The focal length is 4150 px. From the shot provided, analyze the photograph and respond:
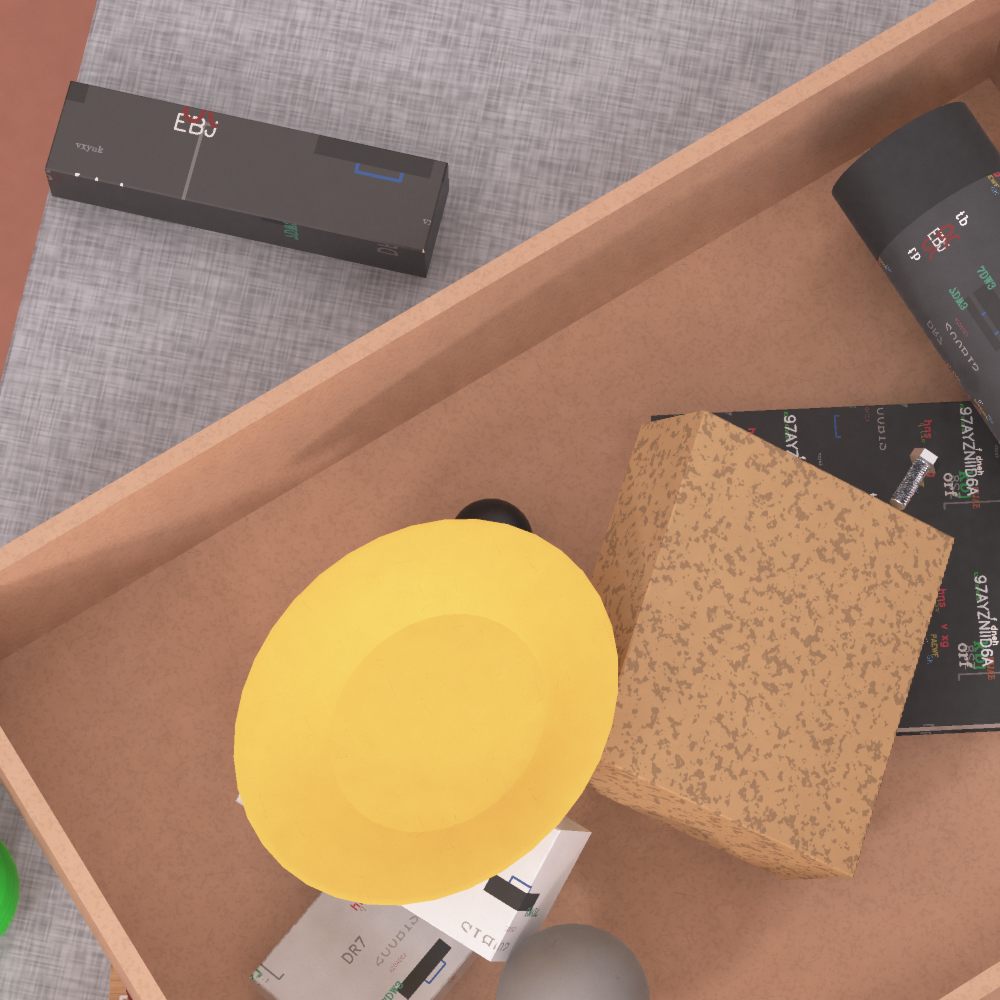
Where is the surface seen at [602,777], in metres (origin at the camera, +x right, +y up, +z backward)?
(0.045, -0.122, -1.829)

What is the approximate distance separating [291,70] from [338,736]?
376 mm

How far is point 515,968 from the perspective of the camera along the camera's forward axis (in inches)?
71.71

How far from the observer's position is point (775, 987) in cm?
190.2

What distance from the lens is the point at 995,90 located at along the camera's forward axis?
2040mm

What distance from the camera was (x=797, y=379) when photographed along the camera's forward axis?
1994 mm

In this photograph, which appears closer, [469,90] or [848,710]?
[848,710]

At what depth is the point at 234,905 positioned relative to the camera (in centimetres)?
191.5

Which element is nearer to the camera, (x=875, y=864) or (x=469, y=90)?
(x=875, y=864)

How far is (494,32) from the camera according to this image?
6.739 ft

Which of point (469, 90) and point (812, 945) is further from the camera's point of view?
point (469, 90)

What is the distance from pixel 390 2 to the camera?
81.07 inches

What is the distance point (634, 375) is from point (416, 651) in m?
0.22

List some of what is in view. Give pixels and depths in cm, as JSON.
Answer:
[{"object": "plate", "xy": [426, 712], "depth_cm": 183.7}]

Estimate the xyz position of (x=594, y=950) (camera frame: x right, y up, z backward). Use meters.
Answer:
(0.041, -0.197, -1.815)

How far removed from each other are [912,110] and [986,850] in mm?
366

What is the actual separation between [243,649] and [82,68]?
1.022 feet

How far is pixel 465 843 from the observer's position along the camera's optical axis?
179.1 centimetres
